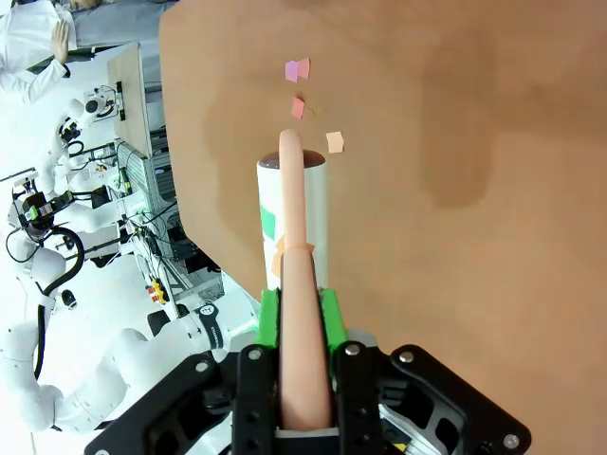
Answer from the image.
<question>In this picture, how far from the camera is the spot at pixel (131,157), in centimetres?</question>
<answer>about 187.1cm</answer>
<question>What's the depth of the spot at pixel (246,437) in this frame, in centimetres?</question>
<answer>about 8.1cm</answer>
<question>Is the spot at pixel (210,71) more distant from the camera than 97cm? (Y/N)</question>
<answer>N</answer>
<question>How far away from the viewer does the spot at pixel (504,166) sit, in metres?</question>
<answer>about 0.230m</answer>
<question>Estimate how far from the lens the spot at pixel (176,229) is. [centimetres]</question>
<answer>about 188.7cm</answer>
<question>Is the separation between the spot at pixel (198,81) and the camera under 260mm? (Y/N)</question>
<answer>N</answer>
